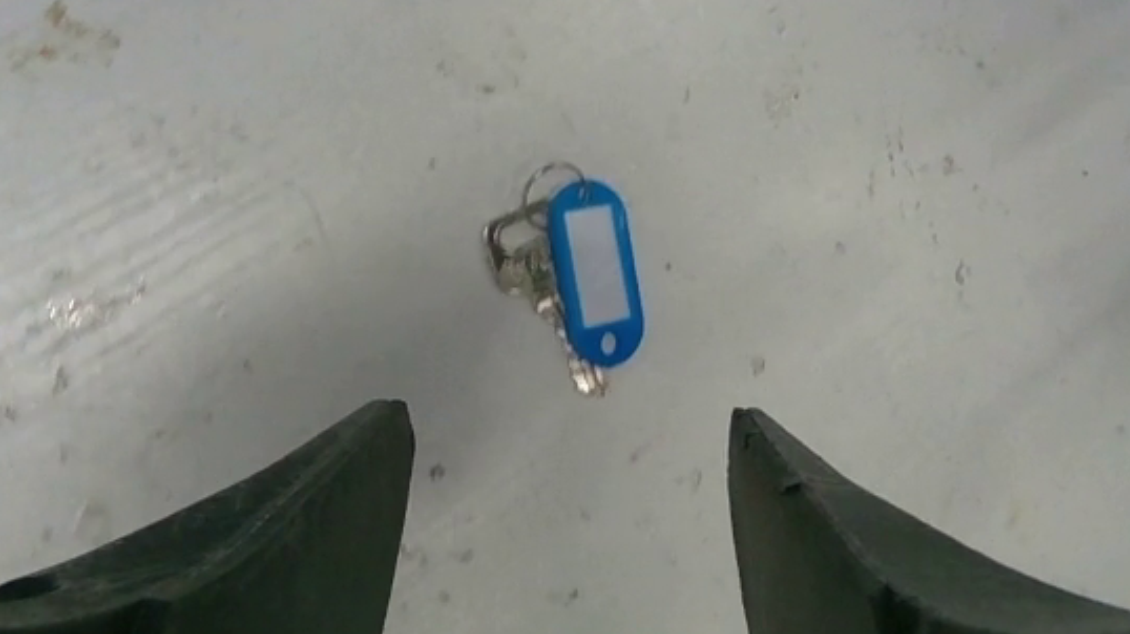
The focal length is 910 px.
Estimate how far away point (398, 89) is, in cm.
22.2
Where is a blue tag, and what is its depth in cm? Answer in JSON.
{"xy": [587, 215], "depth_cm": 23.6}
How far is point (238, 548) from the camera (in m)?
0.085
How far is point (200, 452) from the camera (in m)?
0.207
